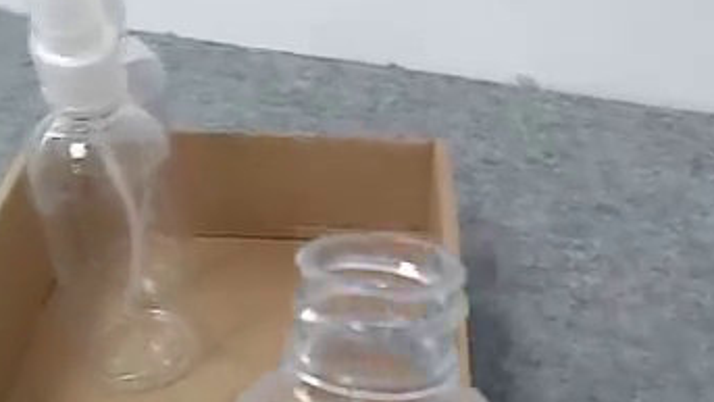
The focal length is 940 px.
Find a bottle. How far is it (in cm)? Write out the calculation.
Position in the image: (98, 153)
Edge pixels: (27, 172), (167, 154)
Size in pixels = sqrt((167 - 27)^2 + (172 - 154)^2) = 141 px
Physical size ≈ 4.0 cm
Depth = focal length * physical size / size in pixels = 940 * 4.0 / 141 = 26.7 cm
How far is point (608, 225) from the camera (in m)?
0.395
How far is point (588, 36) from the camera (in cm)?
46.4
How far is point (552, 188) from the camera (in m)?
0.415
